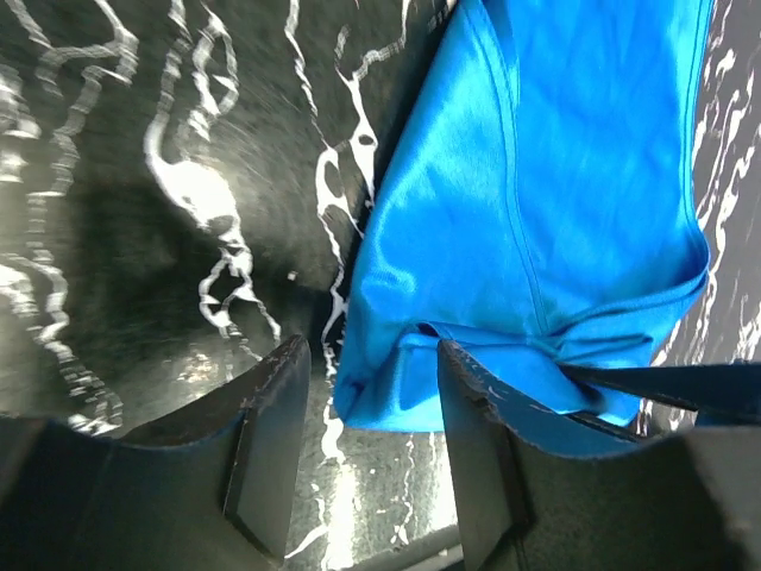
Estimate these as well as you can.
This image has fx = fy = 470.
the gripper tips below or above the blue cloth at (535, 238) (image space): below
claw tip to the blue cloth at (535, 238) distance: 13 centimeters
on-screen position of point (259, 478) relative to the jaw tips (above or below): below
